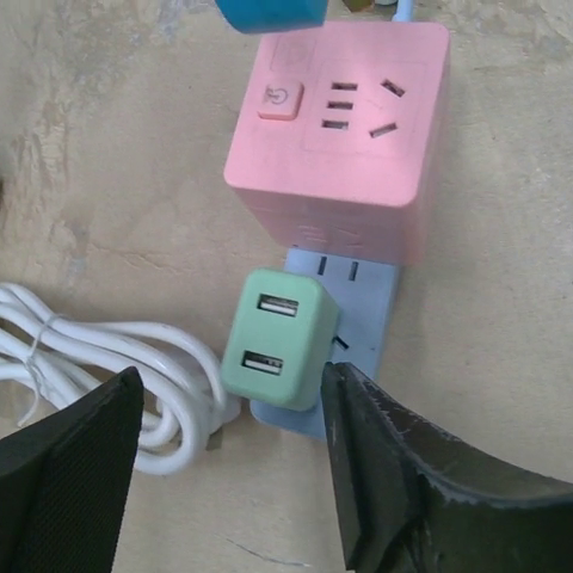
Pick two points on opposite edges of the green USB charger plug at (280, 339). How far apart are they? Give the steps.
Real size: about 3.8 cm
Edge pixels: (263, 401), (298, 276)
Apparent size = sqrt((298 - 263)^2 + (401 - 276)^2) = 130 px
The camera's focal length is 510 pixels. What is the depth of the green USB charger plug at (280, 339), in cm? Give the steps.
Depth = focal length * real size / apparent size = 510 * 3.8 / 130 = 14.9 cm
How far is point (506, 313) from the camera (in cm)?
20.4
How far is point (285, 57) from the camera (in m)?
0.160
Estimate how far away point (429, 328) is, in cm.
21.1
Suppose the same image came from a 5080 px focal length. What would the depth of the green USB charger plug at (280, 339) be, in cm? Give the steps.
Depth = focal length * real size / apparent size = 5080 * 3.8 / 130 = 148.5 cm
